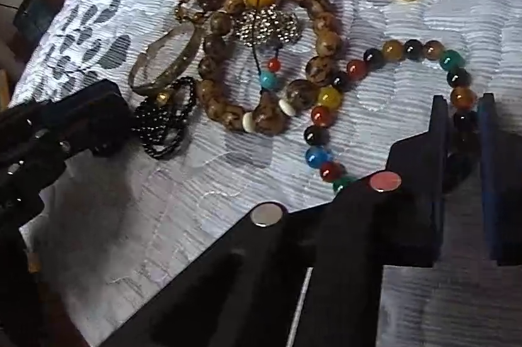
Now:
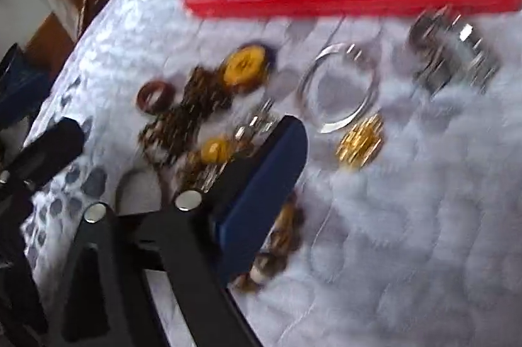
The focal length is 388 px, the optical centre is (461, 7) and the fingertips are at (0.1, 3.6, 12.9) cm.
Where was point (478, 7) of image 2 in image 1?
out of view
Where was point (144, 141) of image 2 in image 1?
out of view
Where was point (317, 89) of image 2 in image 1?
out of view
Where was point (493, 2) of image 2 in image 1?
out of view
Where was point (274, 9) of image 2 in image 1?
out of view
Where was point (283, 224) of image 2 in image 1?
[325, 52]
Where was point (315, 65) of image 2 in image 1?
out of view
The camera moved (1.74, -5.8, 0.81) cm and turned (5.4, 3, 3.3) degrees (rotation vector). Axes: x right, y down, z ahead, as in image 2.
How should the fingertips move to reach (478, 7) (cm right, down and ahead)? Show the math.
In image 1: out of view, so can't triangulate
Estimated depth ≈ 20.8 cm
Right of the camera = (x - centre x) × depth / focal length = (478 - 461) × 20.8 / 388 = 0.9 cm
Down from the camera = (y - centre y) × depth / focal length = (7 - 7) × 20.8 / 388 = 0.0 cm
From the fingertips = (right, down, depth) - fingertips = (0.9, 0.0, 20.8) - (0.1, 3.6, 12.9) = (0.8, -3.6, 7.9) cm
Between the fingers? no
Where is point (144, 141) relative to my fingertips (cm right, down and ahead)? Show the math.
In image 1: out of view, so can't triangulate
Estimated depth ≈ 15.6 cm
Right of the camera ≈ -18.1 cm
Down from the camera ≈ 7.7 cm
From the fingertips = (right, down, depth) - fingertips = (-18.1, 7.7, 15.6) - (0.1, 3.6, 12.9) = (-18.2, 4.1, 2.7) cm
Between the fingers? no
